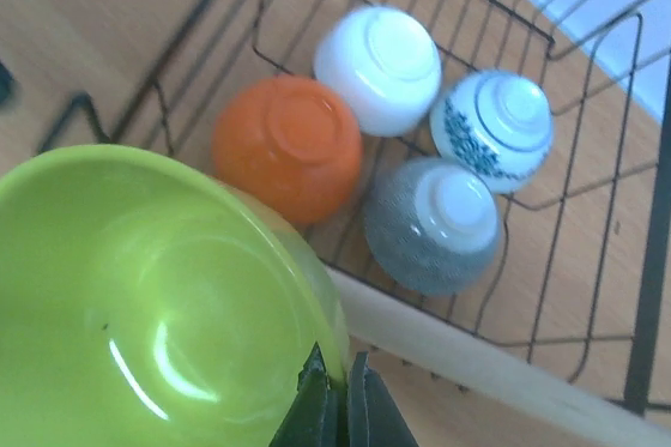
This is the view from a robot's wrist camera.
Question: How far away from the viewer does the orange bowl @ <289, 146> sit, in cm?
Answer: Roughly 31.3 cm

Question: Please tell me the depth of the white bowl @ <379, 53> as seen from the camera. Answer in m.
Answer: Roughly 0.366 m

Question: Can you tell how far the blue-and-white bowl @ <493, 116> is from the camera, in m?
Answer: Roughly 0.389 m

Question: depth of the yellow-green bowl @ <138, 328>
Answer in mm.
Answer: Roughly 155 mm

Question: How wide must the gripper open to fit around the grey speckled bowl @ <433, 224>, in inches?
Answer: Roughly 3.9 in

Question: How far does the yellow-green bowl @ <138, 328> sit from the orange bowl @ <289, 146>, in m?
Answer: Roughly 0.183 m

